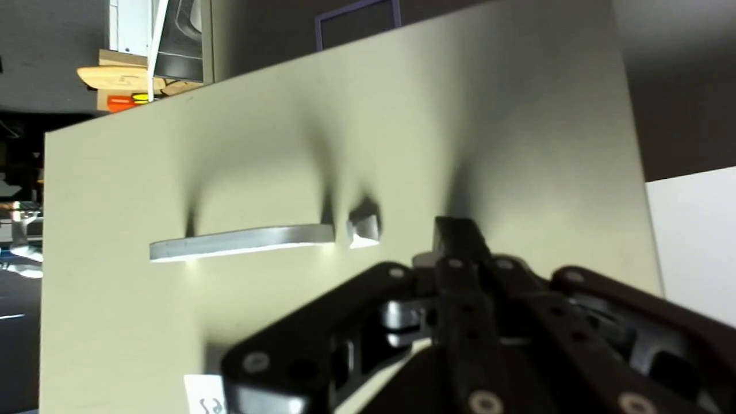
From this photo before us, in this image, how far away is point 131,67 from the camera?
39.85 inches

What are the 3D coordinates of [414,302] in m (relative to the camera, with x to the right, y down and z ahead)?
(0.012, 0.027, 0.121)

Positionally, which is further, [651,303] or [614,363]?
[651,303]

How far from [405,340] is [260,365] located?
51mm

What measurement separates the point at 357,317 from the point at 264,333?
2.2 centimetres

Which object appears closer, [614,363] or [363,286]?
[614,363]

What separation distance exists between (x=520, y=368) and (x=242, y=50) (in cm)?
42.9

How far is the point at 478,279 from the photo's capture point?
0.119 metres

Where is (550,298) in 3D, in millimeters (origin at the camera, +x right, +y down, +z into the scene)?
(43, 22, 102)

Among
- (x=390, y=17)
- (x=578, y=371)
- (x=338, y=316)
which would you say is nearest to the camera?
(x=578, y=371)

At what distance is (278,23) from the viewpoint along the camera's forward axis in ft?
1.385

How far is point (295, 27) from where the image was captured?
415 mm

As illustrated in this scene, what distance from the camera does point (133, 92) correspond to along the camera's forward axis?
3.661ft

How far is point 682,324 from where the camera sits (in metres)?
0.099

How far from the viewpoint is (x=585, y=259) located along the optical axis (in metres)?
0.172

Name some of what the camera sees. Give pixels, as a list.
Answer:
- handle (242, 241)
- small metal knob (363, 232)

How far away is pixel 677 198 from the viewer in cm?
68.5
